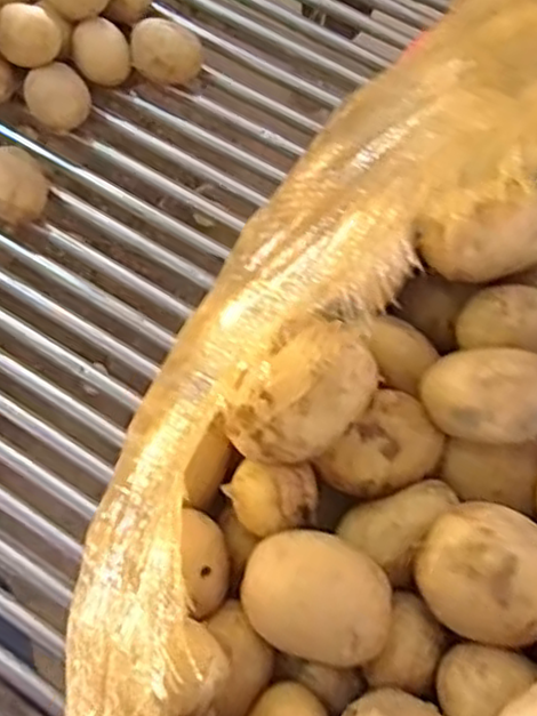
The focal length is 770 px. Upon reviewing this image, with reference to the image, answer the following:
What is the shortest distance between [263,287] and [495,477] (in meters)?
0.171

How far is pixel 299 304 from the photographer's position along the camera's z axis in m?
0.421

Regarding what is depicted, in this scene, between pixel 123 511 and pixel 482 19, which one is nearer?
pixel 123 511

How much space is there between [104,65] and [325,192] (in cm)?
26.7

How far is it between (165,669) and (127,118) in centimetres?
50.1

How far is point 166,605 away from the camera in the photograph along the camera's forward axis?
14.84 inches

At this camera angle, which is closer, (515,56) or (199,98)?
(515,56)

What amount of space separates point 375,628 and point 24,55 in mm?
504

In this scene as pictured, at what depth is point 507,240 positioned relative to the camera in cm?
45.0

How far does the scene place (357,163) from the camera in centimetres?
49.6

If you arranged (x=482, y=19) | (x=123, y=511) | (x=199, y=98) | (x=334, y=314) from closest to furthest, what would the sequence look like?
1. (x=334, y=314)
2. (x=123, y=511)
3. (x=482, y=19)
4. (x=199, y=98)

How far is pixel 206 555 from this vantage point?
0.440 m

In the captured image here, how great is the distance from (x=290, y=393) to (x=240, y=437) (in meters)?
0.037

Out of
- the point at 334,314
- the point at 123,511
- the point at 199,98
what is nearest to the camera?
the point at 334,314

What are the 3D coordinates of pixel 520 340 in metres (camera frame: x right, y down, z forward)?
(0.141, -0.014, 0.457)

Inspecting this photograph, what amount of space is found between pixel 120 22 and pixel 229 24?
0.141m

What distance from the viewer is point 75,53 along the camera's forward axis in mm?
630

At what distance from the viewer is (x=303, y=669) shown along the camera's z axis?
462 millimetres

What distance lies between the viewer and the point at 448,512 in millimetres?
437

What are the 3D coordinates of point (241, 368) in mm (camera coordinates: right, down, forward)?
(-16, 3, 439)

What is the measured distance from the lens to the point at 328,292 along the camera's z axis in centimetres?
41.3

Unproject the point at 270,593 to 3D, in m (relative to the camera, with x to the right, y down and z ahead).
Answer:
(-0.001, 0.115, 0.420)

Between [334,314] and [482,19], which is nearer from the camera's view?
[334,314]
